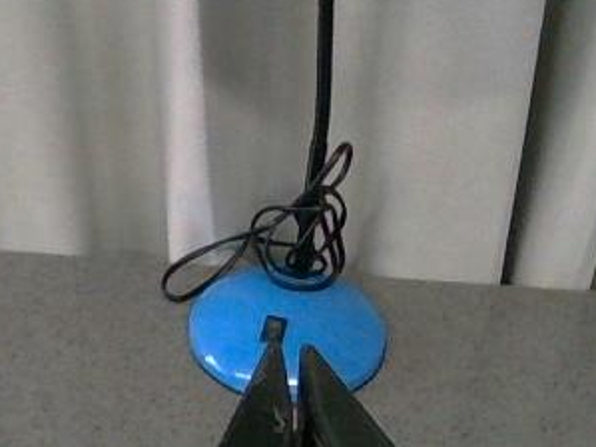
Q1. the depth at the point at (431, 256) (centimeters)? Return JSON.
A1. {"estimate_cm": 63.6}

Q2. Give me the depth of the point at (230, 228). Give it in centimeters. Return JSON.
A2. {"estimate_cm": 62.3}

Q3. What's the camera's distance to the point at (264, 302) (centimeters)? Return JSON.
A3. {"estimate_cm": 55.3}

